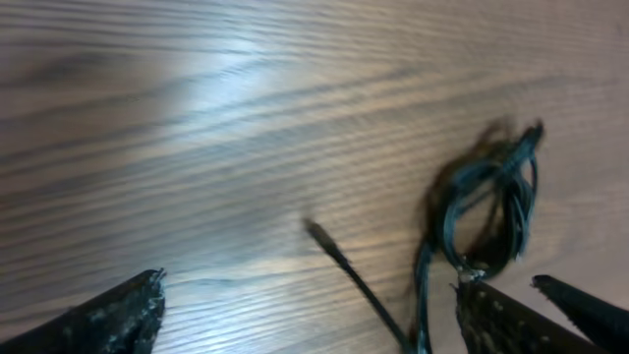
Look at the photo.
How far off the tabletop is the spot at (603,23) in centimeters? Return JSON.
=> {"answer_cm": 0}
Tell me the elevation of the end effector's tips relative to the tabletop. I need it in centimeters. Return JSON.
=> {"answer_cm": 11}
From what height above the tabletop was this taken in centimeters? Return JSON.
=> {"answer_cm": 18}
